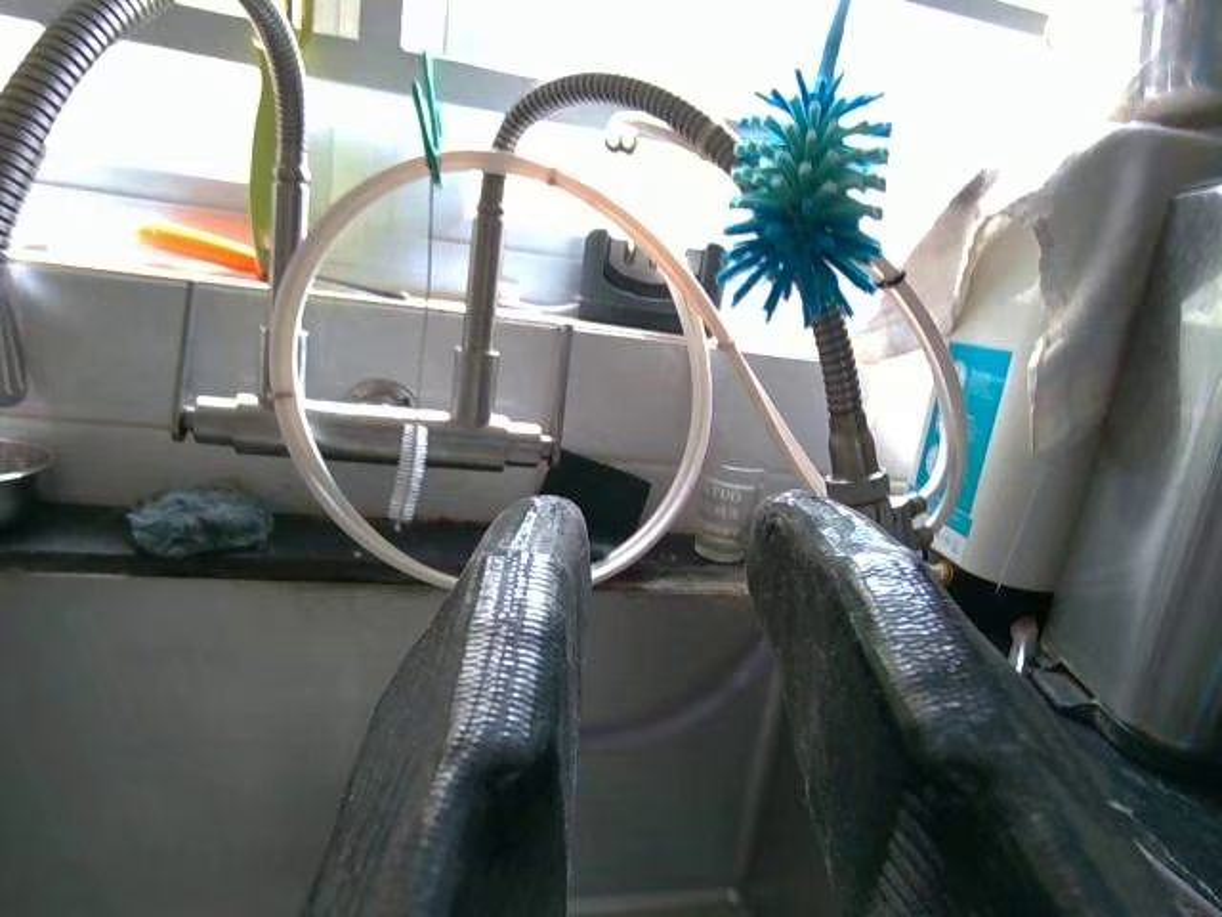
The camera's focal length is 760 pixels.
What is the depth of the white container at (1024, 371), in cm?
39.0
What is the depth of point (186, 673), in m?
0.39
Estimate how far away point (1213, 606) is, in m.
0.29
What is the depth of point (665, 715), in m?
0.46
